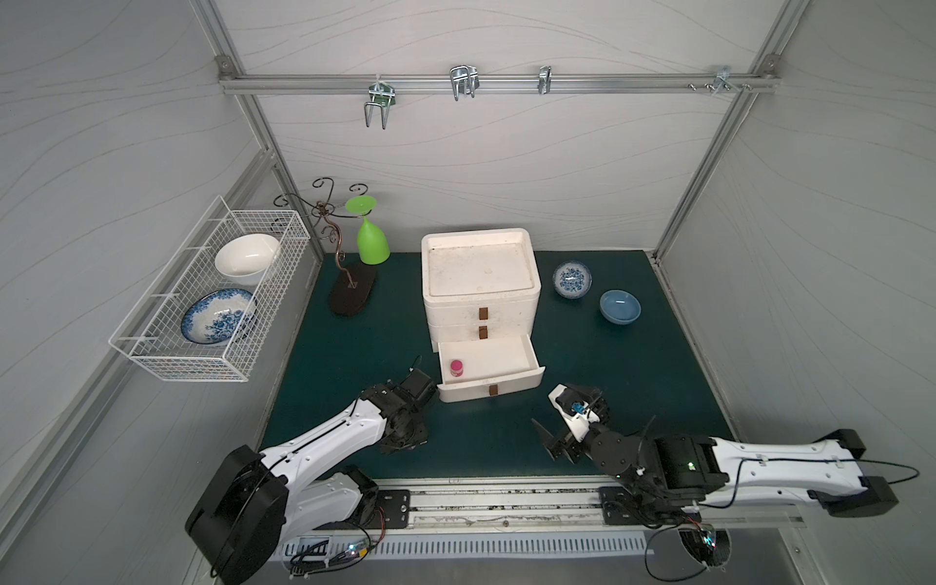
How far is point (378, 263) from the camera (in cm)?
97.0
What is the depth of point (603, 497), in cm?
76.5
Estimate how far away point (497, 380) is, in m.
0.861
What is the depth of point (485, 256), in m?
0.905
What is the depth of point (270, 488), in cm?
41.3
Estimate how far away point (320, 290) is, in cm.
114.2
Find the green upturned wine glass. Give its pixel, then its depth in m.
(372, 247), 0.945 m
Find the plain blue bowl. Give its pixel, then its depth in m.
(621, 307), 1.076 m
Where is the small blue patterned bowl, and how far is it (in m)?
(573, 280), 1.138 m
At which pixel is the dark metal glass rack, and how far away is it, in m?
(346, 297), 1.101 m
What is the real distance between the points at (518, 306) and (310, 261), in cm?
79.0
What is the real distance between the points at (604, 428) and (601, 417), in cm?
9.5
